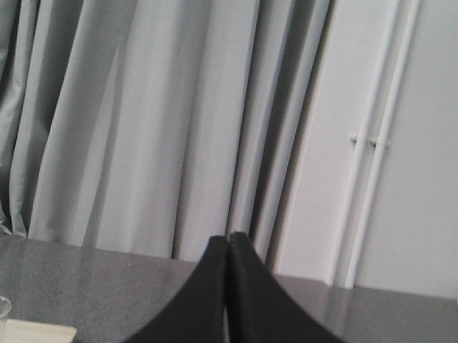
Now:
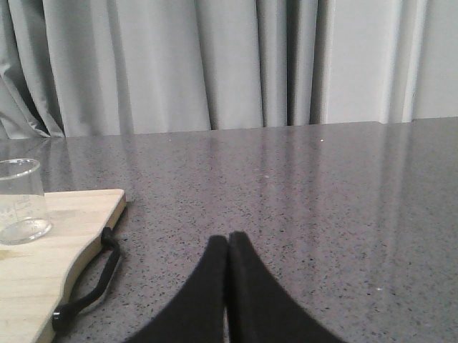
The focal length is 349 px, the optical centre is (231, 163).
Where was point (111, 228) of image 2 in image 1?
out of view
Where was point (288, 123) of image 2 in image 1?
hidden
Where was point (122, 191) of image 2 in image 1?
[75, 330]
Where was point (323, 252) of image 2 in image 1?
out of view
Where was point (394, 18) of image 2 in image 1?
[345, 197]
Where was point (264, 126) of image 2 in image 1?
hidden
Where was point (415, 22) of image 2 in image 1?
[362, 204]
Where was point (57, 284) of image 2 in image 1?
out of view
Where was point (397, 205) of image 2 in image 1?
out of view
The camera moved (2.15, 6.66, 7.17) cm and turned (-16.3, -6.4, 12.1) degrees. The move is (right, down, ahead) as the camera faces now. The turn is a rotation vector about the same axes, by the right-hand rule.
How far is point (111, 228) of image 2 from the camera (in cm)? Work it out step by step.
In image 1: out of view, so can't triangulate
Depth ≈ 33.4 cm
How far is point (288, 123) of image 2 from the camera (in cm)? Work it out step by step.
In image 1: hidden, so can't triangulate
Depth ≈ 74.7 cm
